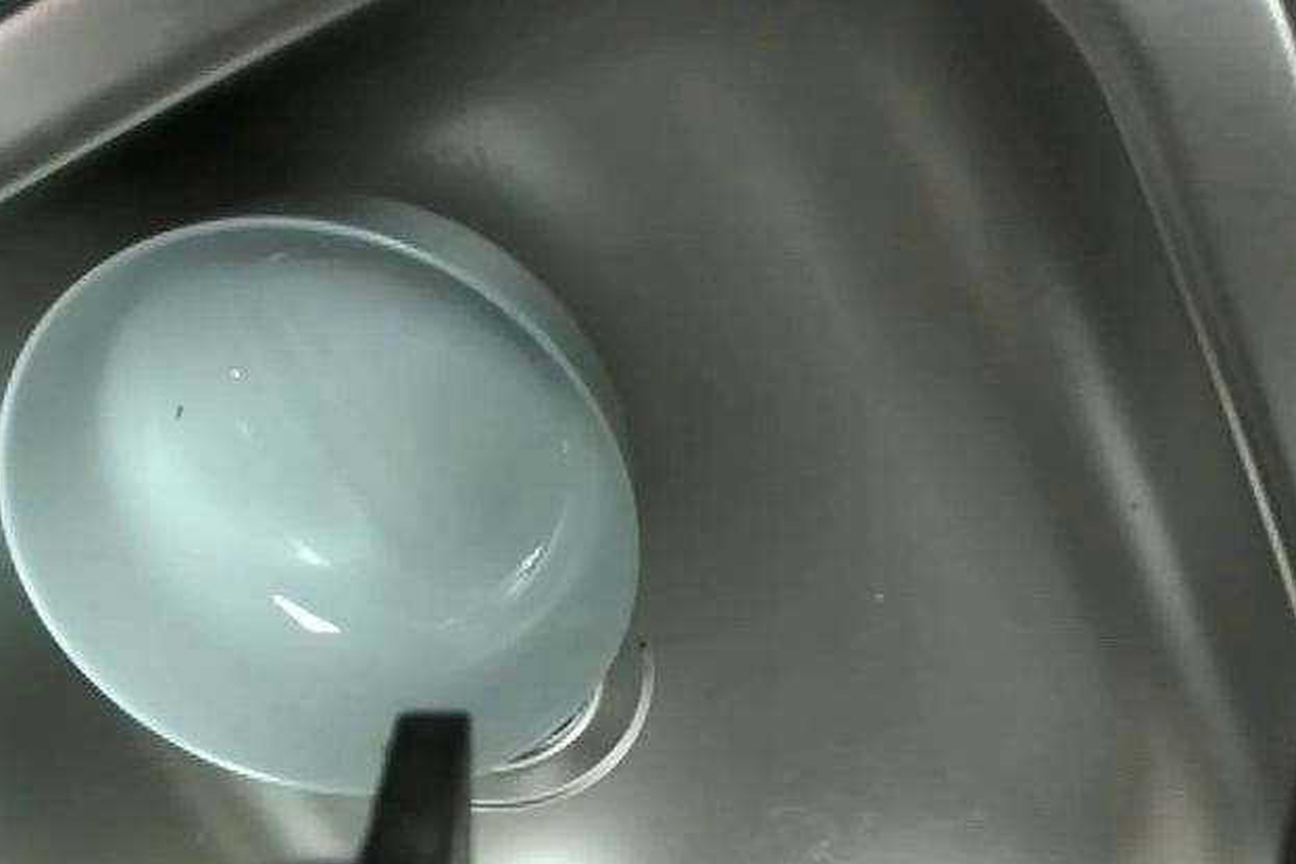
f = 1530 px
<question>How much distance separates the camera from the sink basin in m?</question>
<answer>0.459 m</answer>
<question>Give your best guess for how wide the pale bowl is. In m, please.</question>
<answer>0.181 m</answer>
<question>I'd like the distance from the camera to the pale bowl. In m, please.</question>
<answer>0.477 m</answer>
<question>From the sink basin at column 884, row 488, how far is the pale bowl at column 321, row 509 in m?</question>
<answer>0.173 m</answer>
